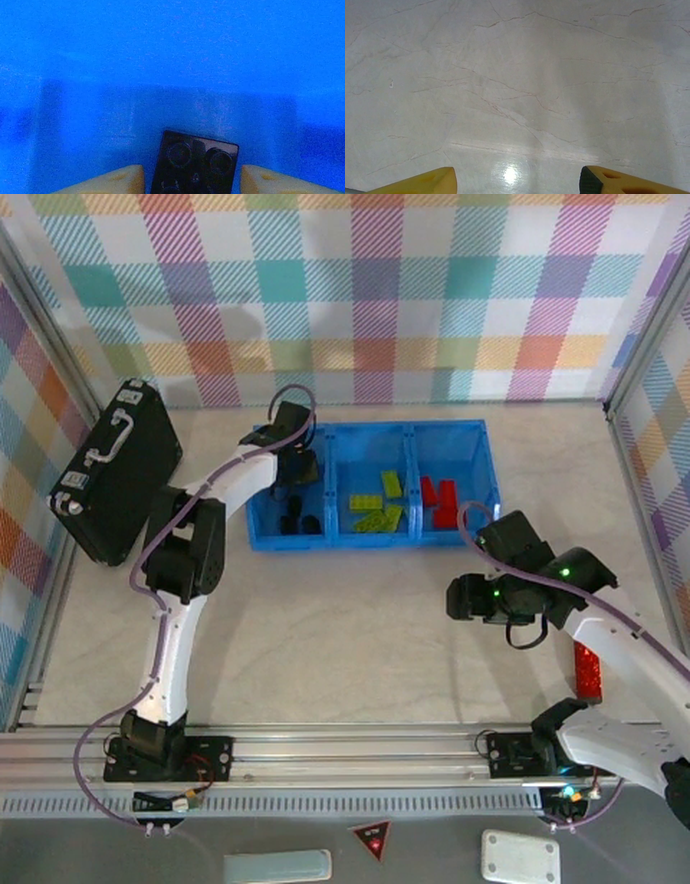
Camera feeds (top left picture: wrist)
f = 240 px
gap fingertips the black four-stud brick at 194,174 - 0.5cm
